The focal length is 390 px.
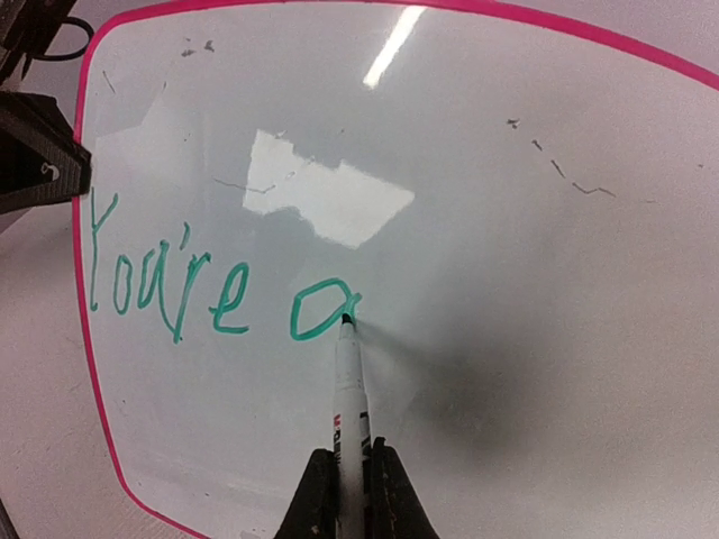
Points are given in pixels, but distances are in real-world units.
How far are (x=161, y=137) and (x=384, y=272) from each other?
10.0cm

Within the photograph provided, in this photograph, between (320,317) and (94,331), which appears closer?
(320,317)

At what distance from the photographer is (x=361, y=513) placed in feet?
0.230

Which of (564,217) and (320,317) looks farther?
(320,317)

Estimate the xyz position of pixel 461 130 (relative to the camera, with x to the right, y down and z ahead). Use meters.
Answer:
(0.033, -0.042, 0.108)

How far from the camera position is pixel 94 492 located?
0.235m

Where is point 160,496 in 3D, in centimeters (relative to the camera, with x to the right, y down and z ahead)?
(-12.5, 14.7, 20.3)

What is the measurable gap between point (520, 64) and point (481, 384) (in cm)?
10.7

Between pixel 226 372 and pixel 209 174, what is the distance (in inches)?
3.21

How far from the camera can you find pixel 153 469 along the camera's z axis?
19.5 cm

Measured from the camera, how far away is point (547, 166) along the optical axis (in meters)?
0.104

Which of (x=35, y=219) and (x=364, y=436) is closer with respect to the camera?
(x=364, y=436)

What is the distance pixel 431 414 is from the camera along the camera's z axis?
13.7cm

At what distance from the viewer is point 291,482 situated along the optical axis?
166 mm

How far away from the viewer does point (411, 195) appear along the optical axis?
11.7cm

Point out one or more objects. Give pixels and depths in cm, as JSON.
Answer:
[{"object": "board", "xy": [528, 225], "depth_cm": 11.1}, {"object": "white marker", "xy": [351, 393], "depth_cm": 11.0}]

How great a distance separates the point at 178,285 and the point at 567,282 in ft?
0.480

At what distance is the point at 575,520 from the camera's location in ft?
0.446
